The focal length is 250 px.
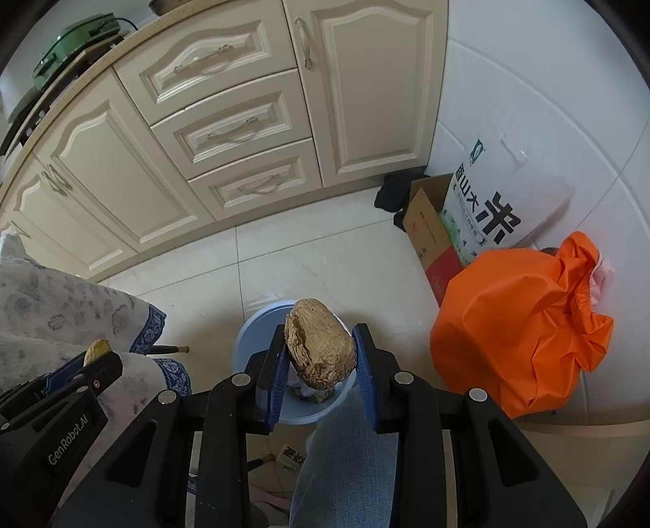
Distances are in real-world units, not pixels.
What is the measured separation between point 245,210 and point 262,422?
0.871 meters

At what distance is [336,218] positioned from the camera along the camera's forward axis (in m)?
0.894

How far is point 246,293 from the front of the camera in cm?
81.7

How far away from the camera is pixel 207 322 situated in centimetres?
79.0

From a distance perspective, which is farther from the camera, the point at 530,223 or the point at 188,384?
the point at 530,223

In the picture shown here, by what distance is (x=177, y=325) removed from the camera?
80.2 centimetres

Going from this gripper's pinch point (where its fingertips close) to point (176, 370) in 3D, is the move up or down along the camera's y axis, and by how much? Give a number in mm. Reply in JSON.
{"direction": "down", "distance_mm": 87}

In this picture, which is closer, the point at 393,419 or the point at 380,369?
the point at 393,419

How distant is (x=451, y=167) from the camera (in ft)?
2.273

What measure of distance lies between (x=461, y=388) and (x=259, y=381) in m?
0.476

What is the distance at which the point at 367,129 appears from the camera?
26.15 inches

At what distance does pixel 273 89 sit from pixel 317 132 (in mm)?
189

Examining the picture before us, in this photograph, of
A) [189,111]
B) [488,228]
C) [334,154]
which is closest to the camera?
[488,228]

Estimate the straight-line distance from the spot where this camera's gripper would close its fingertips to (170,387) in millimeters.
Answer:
214

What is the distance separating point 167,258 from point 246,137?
64.2 centimetres

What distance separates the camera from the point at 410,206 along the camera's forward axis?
711mm

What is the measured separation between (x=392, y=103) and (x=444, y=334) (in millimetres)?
618

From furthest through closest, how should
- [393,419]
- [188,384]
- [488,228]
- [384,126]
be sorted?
1. [384,126]
2. [488,228]
3. [188,384]
4. [393,419]

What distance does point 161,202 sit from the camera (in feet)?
2.292

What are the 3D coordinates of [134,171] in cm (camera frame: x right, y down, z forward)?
(-54.8, -28.4, 55.6)

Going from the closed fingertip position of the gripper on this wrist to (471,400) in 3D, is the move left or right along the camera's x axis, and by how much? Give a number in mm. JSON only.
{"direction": "right", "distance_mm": 46}

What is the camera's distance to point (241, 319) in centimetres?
77.9

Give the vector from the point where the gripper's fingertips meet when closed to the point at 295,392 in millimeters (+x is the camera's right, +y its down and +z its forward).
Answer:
(-65, 299, 479)

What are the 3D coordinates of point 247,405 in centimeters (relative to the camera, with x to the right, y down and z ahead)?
(-2.3, 4.5, 7.0)

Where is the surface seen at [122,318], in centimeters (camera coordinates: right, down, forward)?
(-28.9, 7.6, 28.0)

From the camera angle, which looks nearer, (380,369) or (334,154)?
(380,369)

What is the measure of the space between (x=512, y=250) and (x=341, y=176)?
24.28 inches
